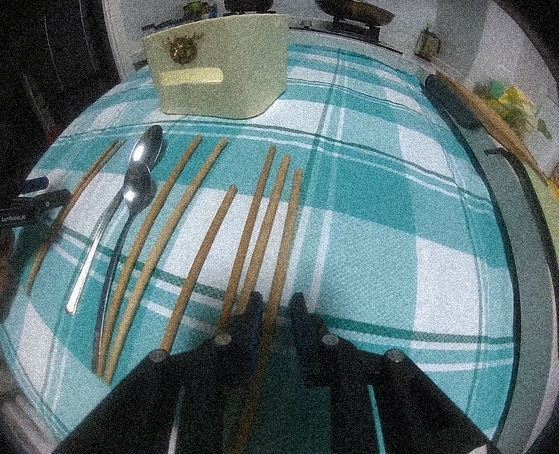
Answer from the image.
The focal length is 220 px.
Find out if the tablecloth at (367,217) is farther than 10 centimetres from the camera Yes.
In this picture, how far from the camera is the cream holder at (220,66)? Around 15.6 centimetres.
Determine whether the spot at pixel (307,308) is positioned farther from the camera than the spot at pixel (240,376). Yes.
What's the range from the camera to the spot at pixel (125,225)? Around 14.7 centimetres.
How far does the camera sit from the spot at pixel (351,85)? Around 28.1 centimetres.
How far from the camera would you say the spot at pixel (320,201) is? Around 15.8 centimetres.
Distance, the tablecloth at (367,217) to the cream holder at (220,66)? Around 19.9 centimetres.
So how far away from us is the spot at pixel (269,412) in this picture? Around 9.3 centimetres.
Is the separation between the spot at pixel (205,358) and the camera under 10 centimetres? Yes.
